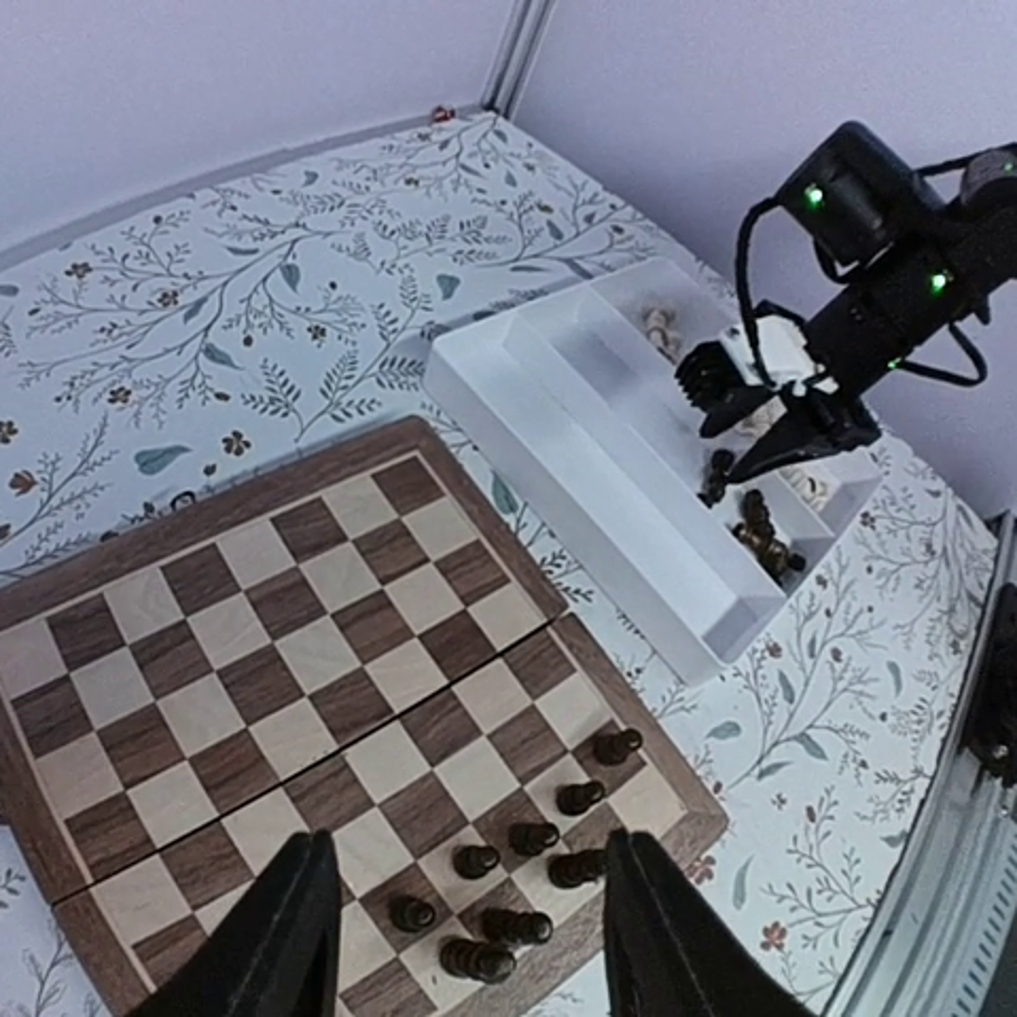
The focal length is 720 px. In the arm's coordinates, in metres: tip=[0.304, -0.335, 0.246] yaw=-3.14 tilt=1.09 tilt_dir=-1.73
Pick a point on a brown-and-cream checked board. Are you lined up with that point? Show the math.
Brown-and-cream checked board: pixel (323, 647)
Spot straight below the gripper: (317, 914)
Offset right in the image ≈ -0.009 m
Offset up in the image ≈ 0.120 m
Image right, in the arm's axes = (cos(yaw), sin(yaw)) = (cos(-3.14), sin(-3.14)) = (-1.000, -0.002)
Image up, in the arm's axes = (-sin(yaw), cos(yaw)) = (0.002, -1.000)
Move = offset right * image right + offset up * image up = -0.009 * (-1.000, -0.002) + 0.120 * (0.002, -1.000) = (0.009, -0.120) m
Target = tip + move = (0.304, -0.335) + (0.009, -0.120) = (0.313, -0.455) m
Distance to move = sqrt(0.009^2 + (-0.120)^2) = 0.120 m
Lined up (within 0.02 m)? 0.120 >= 0.02, so no
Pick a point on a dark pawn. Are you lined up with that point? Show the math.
Dark pawn: pixel (484, 962)
Spot straight below the gripper: (317, 914)
Offset right in the image ≈ 0.054 m
Offset up in the image ≈ -0.019 m
Image right, in the arm's axes = (cos(yaw), sin(yaw)) = (cos(-3.14), sin(-3.14)) = (-1.000, -0.002)
Image up, in the arm's axes = (-sin(yaw), cos(yaw)) = (0.002, -1.000)
Move = offset right * image right + offset up * image up = 0.054 * (-1.000, -0.002) + (-0.019) * (0.002, -1.000) = (-0.054, 0.019) m
Target = tip + move = (0.304, -0.335) + (-0.054, 0.019) = (0.250, -0.316) m
Distance to move = sqrt((-0.054)^2 + 0.019^2) = 0.057 m
Lined up (within 0.02 m)? 0.057 >= 0.02, so no
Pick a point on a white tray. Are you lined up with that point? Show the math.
White tray: pixel (558, 386)
Spot straight below the gripper: (317, 914)
Offset right in the image ≈ 0.127 m
Offset up in the image ≈ 0.330 m
Image right, in the arm's axes = (cos(yaw), sin(yaw)) = (cos(-3.14), sin(-3.14)) = (-1.000, -0.002)
Image up, in the arm's axes = (-sin(yaw), cos(yaw)) = (0.002, -1.000)
Move = offset right * image right + offset up * image up = 0.127 * (-1.000, -0.002) + 0.330 * (0.002, -1.000) = (-0.126, -0.330) m
Target = tip + move = (0.304, -0.335) + (-0.126, -0.330) = (0.178, -0.665) m
Distance to move = sqrt((-0.126)^2 + (-0.330)^2) = 0.353 m
Lined up (within 0.02 m)? 0.353 >= 0.02, so no
